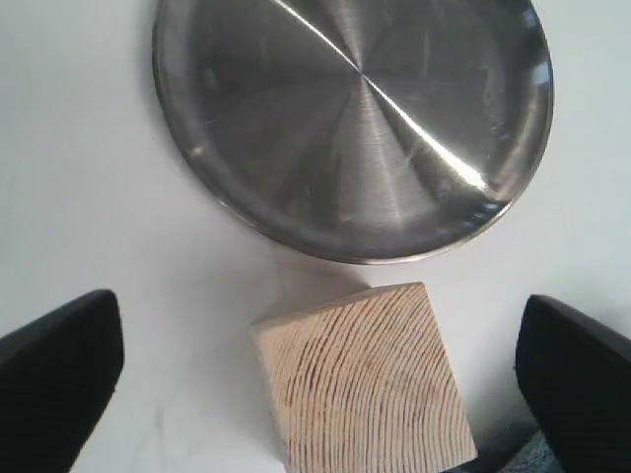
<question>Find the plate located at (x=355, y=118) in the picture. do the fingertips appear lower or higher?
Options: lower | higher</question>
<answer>lower</answer>
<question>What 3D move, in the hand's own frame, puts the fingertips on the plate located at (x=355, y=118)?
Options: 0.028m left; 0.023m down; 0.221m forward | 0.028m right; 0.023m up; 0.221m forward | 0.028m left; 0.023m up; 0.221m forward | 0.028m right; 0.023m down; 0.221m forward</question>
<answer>0.028m right; 0.023m up; 0.221m forward</answer>
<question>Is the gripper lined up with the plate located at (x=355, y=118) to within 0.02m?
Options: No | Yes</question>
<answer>No</answer>
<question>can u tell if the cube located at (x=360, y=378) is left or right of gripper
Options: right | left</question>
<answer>right</answer>
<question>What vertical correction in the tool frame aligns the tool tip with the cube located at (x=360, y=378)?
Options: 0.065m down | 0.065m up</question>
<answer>0.065m down</answer>
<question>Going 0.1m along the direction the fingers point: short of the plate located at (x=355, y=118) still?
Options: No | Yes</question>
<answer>Yes</answer>
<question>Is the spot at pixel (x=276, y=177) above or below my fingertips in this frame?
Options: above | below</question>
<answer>above</answer>
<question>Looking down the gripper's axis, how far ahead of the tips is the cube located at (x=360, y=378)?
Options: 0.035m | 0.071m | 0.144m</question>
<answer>0.071m</answer>
